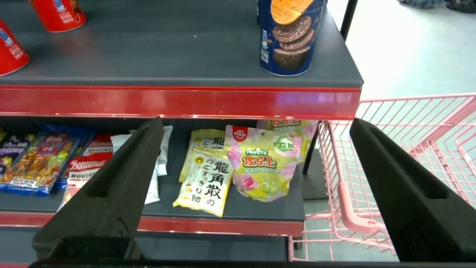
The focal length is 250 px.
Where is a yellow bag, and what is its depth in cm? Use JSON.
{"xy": [205, 185], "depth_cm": 63.9}
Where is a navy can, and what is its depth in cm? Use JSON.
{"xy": [290, 16], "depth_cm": 24.3}
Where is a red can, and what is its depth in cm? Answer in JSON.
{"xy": [60, 13], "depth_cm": 39.5}
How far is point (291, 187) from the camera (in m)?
0.659
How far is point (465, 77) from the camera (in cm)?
192.2
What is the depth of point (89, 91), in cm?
30.6
